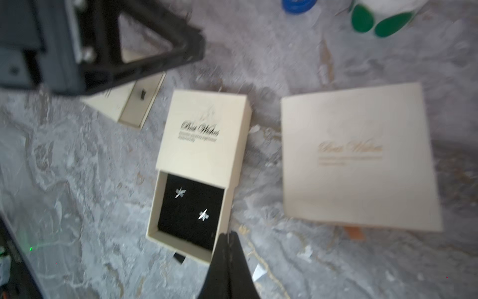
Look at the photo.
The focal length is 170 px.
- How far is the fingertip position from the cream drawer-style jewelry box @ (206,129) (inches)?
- 3.7 in.
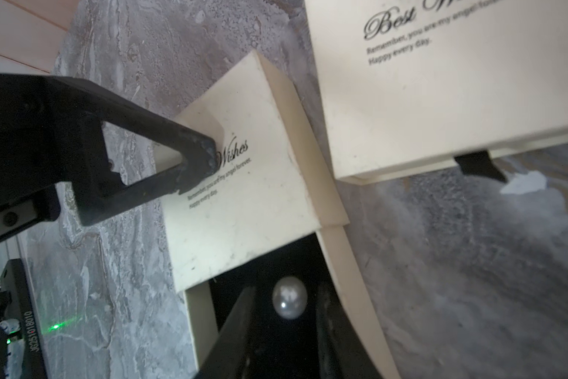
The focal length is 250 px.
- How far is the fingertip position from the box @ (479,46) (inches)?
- 3.9 in.
